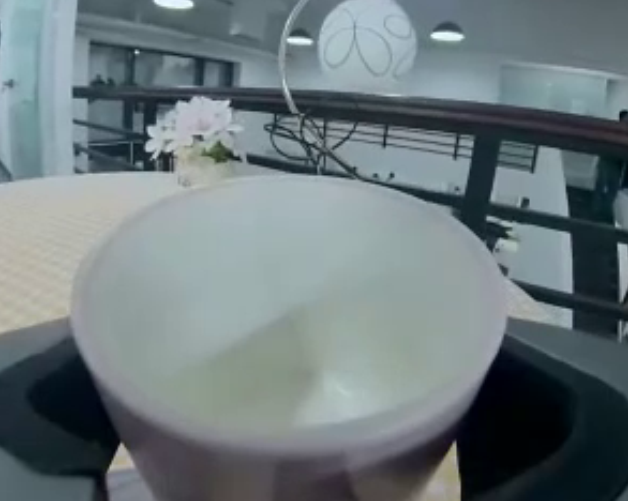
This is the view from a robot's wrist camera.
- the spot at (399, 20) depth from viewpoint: 31.3 centimetres
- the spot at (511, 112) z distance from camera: 59.3 centimetres
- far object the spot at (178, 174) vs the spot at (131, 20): The spot at (131, 20)
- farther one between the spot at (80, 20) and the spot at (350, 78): The spot at (80, 20)
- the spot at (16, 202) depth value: 45.1 centimetres
